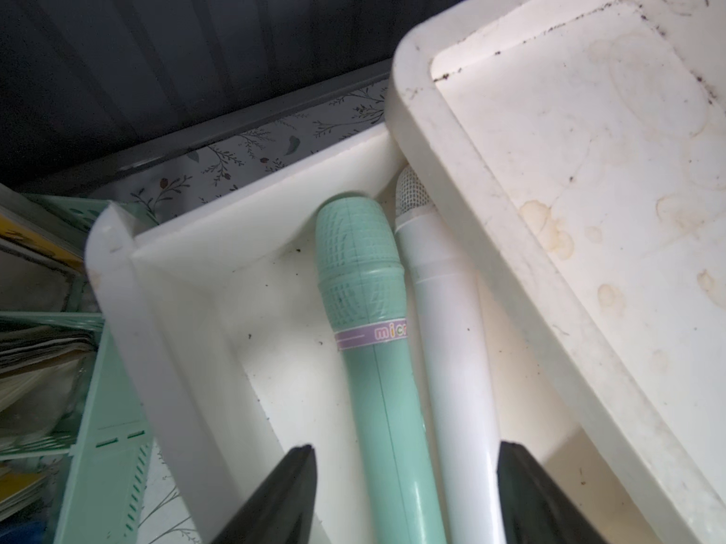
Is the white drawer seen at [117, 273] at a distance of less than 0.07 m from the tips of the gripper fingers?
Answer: no
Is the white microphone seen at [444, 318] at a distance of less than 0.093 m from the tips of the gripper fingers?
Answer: yes
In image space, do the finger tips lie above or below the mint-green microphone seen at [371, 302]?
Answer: below
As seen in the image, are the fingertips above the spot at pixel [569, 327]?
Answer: no
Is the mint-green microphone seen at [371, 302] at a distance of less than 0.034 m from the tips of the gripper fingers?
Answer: no
